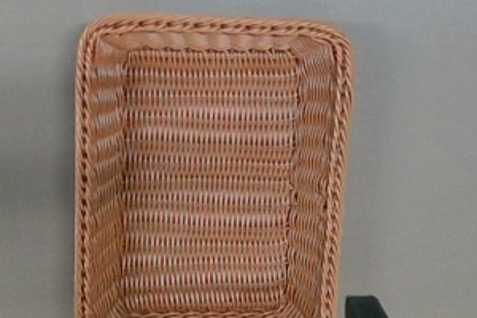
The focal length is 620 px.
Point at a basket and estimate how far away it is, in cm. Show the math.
Position in the image: (210, 194)
Endpoints: (77, 192), (342, 201)
Size in pixels = sqrt((342 - 77)^2 + (201 - 192)^2) = 265 px
True size: about 24.0 cm
Depth = focal length * true size / size in pixels = 620 * 24.0 / 265 = 56.2 cm
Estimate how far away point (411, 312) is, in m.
0.635
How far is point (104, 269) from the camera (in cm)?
58.8
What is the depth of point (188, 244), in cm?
61.8
